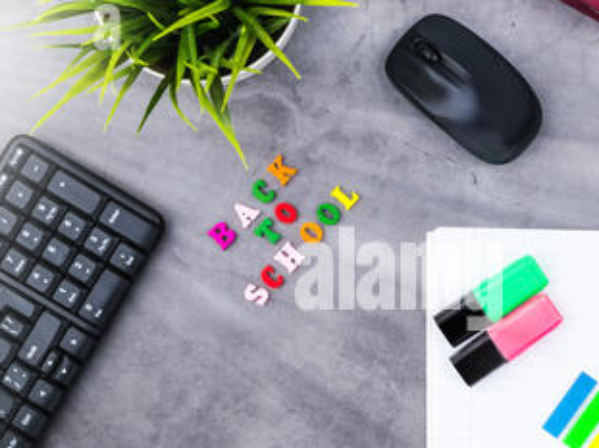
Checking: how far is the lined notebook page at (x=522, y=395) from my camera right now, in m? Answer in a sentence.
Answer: The lined notebook page at (x=522, y=395) appears at a camera distance of 0.667 metres.
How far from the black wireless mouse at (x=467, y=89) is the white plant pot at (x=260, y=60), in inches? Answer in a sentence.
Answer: The actual distance between the white plant pot at (x=260, y=60) and the black wireless mouse at (x=467, y=89) is close to 4.9 inches.
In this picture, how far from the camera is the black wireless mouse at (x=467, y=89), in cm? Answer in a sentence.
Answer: The estimated depth of the black wireless mouse at (x=467, y=89) from the camera is 63.5 centimetres.
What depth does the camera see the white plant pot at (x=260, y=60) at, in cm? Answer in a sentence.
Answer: In camera coordinates, the white plant pot at (x=260, y=60) has a depth of 61.5 centimetres.
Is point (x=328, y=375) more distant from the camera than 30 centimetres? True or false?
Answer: True.
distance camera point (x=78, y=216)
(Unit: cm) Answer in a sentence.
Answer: In this image, the depth of point (x=78, y=216) is roughly 64.5 centimetres.
